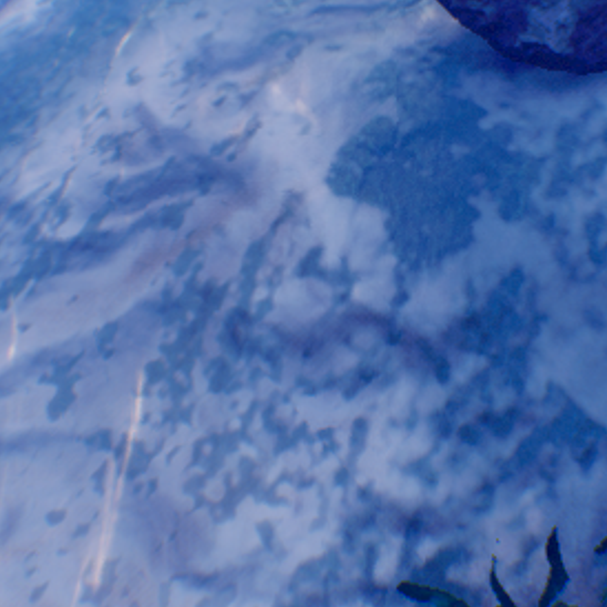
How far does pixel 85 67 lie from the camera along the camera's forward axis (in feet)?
21.0

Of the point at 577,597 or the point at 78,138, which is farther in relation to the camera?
the point at 78,138

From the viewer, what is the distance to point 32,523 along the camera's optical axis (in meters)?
4.87

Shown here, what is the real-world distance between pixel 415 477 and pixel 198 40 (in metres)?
3.86

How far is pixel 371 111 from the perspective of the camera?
482 centimetres

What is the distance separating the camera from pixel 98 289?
17.2 feet

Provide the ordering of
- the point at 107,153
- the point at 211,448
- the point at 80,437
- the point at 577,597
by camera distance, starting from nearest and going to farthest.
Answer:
the point at 577,597
the point at 211,448
the point at 80,437
the point at 107,153

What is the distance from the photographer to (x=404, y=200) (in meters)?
4.60

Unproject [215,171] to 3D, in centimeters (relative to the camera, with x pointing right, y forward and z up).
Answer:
(-62, 515, 98)

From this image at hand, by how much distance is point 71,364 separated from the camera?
5.13m

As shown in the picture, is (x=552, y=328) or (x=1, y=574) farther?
(x=1, y=574)

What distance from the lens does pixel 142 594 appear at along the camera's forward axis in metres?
4.54

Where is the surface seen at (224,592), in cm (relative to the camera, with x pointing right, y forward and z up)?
(-40, 441, -155)

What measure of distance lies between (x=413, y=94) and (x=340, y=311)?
1590 mm

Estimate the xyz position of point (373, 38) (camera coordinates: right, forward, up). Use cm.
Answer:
(53, 513, 202)

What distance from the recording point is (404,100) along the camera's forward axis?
4.74 metres

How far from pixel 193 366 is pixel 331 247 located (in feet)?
3.80

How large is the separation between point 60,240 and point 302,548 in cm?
285

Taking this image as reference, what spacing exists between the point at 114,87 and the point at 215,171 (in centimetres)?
159

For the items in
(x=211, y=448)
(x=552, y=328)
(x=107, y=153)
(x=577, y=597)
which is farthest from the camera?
(x=107, y=153)

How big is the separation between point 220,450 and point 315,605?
1.01m

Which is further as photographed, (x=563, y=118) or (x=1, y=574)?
(x=1, y=574)

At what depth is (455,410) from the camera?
430 cm
